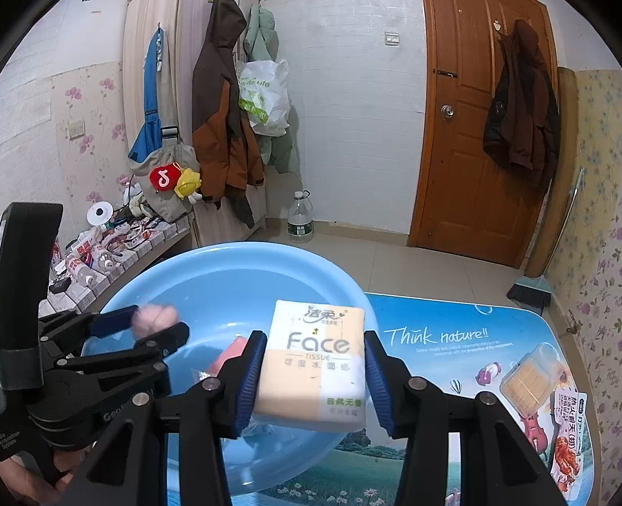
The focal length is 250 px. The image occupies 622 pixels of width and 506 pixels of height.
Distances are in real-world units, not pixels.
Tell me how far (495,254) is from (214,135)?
5.858 ft

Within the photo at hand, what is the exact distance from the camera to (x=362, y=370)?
0.316ft

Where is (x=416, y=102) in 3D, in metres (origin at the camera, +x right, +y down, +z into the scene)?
(0.583, -0.851, 1.106)

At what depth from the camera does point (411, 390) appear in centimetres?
6.6

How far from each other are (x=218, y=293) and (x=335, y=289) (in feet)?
0.467

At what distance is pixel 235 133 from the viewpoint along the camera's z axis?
34.37 inches

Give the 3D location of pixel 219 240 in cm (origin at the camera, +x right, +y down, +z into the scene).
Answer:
(-48.1, -7.0, 124.5)

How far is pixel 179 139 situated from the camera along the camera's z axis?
31.73 inches

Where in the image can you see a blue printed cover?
(453, 349)

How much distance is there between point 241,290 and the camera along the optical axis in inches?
11.00

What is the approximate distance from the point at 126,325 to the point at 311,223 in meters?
1.477

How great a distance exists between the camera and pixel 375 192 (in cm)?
147.5

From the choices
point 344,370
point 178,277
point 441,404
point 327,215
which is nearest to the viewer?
point 441,404

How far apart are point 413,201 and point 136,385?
1569 mm

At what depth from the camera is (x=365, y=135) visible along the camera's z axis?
4.283ft

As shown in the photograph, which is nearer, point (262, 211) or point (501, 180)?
point (501, 180)

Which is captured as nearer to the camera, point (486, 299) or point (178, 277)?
point (178, 277)

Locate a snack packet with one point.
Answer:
[570, 430]

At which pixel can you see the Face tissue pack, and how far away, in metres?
(318, 357), 0.101 metres

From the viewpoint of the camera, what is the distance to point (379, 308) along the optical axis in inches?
12.77
